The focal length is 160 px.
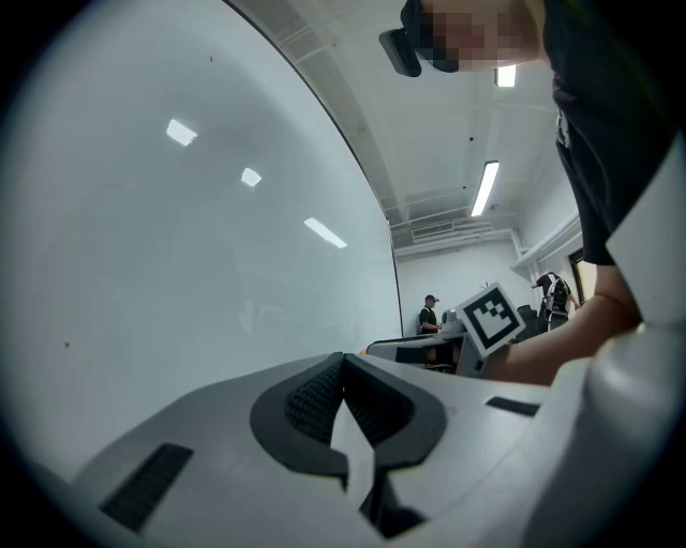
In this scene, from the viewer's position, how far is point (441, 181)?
2.31m

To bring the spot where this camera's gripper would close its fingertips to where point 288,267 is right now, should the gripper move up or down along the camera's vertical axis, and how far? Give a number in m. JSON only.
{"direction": "up", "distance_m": 0.060}

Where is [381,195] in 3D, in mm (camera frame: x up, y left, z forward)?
(1505, -732, 2854)

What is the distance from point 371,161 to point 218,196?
8.928 ft

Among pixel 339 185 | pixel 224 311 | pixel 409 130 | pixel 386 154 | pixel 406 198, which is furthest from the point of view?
pixel 406 198

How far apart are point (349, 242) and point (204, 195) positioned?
0.24 meters

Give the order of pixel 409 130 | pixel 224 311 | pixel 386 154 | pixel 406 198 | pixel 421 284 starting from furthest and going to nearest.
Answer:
pixel 421 284
pixel 406 198
pixel 386 154
pixel 409 130
pixel 224 311

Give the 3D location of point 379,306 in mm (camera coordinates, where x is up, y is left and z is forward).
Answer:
(-86, -98, 414)

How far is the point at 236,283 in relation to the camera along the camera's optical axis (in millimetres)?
103

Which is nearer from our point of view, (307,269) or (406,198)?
(307,269)

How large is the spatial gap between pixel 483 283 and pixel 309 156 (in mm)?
4118

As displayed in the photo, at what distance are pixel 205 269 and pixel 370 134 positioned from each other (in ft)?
8.35

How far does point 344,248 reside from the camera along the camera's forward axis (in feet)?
0.90

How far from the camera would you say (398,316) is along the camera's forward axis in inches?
24.24

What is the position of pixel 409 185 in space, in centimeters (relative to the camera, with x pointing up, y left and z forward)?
(151.8, -115.2, 244.8)

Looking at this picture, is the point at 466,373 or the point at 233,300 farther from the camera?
the point at 466,373

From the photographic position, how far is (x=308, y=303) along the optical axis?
0.17 m

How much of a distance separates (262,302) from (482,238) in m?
4.12

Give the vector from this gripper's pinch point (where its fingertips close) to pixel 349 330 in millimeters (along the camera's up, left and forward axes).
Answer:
(-36, -4, 138)

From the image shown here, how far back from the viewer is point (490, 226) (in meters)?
2.68

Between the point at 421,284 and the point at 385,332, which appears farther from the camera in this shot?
the point at 421,284

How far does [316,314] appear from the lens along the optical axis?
0.591ft

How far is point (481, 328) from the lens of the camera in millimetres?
136

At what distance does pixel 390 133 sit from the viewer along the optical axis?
5.327 ft

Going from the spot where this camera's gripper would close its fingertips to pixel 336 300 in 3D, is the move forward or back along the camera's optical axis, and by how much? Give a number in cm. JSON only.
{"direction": "forward", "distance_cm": 11.3}

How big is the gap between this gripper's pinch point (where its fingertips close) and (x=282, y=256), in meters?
0.10

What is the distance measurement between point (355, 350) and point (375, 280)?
0.667 ft
